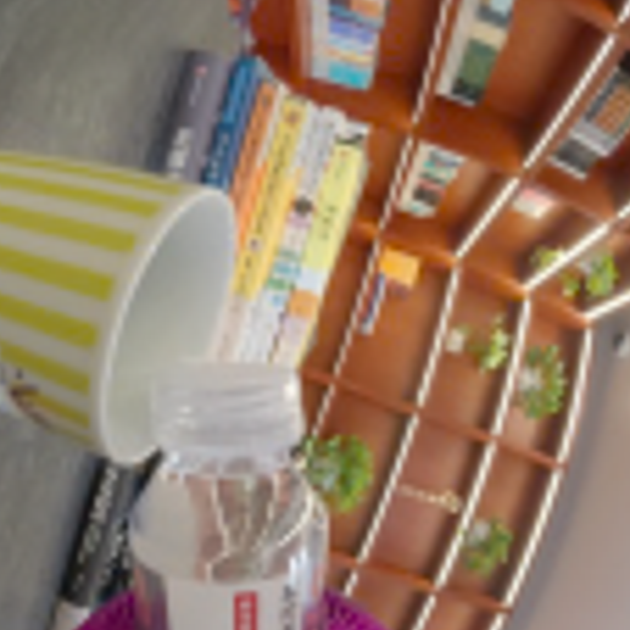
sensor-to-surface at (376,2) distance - 1.23 metres
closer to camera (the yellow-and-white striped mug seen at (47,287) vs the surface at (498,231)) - The yellow-and-white striped mug seen at (47,287)
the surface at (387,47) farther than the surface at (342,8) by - 0.27 metres
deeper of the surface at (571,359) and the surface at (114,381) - The surface at (571,359)
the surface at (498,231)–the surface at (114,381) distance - 2.63 metres
